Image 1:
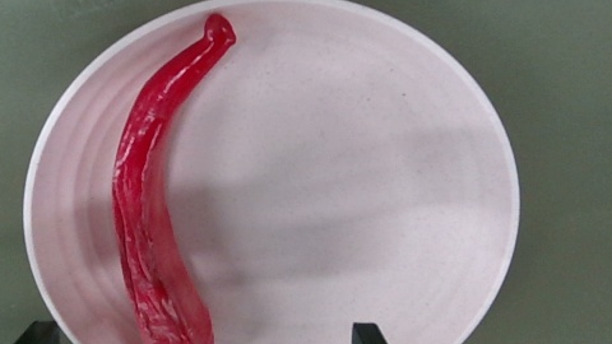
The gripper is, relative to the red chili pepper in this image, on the right.
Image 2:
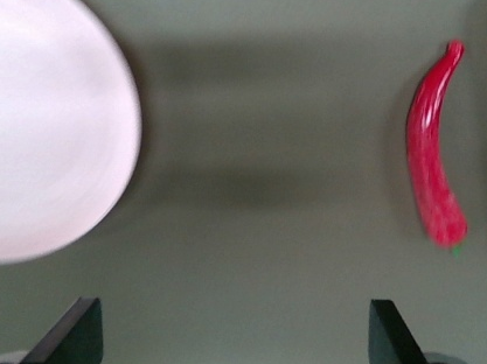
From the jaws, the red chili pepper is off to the right as seen in the photo.
